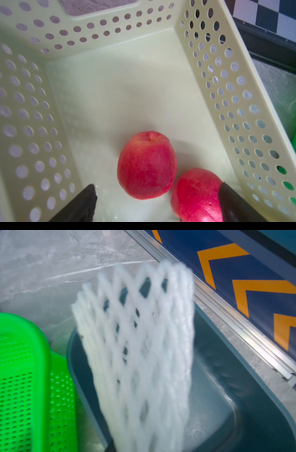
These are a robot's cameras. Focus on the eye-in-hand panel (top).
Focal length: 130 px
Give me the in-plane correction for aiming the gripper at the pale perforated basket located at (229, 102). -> Right: 83 mm, up: 31 mm.
